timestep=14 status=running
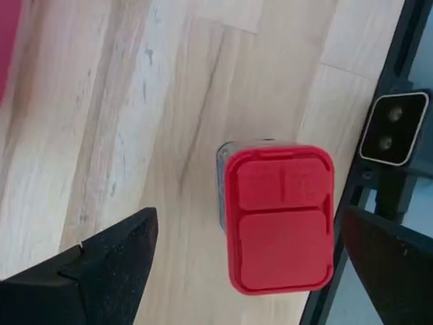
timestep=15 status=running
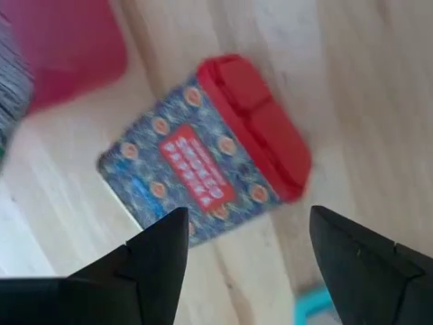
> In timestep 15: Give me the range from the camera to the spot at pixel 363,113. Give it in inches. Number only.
5.2
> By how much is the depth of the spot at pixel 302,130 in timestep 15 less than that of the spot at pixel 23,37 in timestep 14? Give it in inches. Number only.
1.6
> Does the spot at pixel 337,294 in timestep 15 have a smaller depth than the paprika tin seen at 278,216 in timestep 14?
yes
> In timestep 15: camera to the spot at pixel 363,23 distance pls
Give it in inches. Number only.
4.6
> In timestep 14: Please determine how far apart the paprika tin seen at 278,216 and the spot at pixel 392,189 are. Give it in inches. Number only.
3.7
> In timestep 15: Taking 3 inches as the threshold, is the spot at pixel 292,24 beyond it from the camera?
yes
